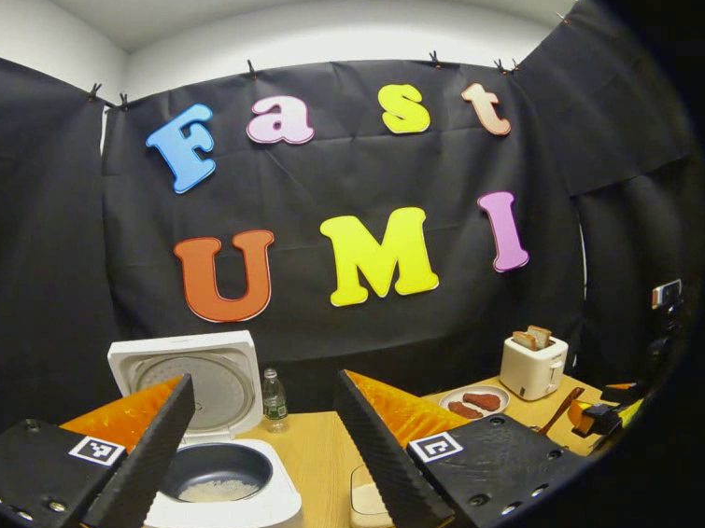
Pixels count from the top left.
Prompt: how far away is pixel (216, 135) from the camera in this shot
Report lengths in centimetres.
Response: Estimated at 82.9 centimetres.

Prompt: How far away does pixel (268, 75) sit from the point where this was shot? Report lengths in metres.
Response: I'd estimate 0.880 metres.

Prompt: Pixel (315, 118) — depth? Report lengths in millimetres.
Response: Around 882 millimetres.

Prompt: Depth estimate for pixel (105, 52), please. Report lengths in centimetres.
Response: Approximately 86.9 centimetres.

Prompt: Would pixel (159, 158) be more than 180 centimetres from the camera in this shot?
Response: No.

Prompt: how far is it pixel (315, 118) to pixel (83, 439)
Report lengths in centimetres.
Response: roughly 103.9 centimetres

